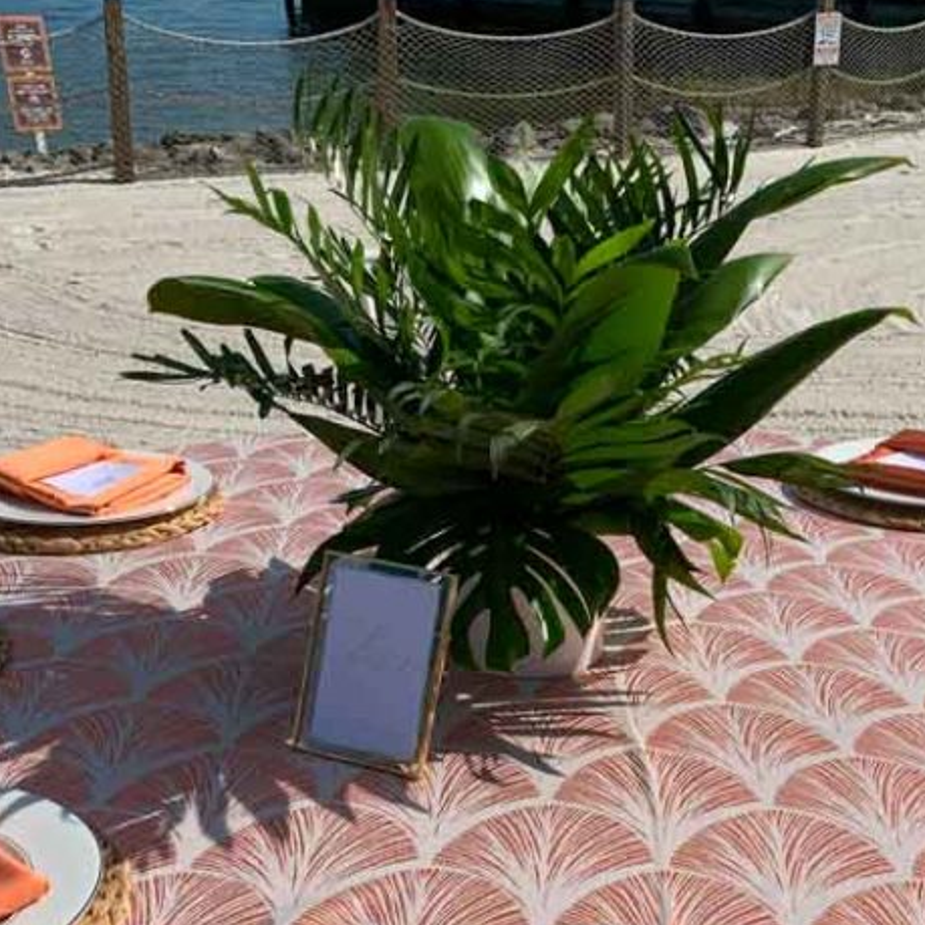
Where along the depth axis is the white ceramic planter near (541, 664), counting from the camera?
1.73 m or so.

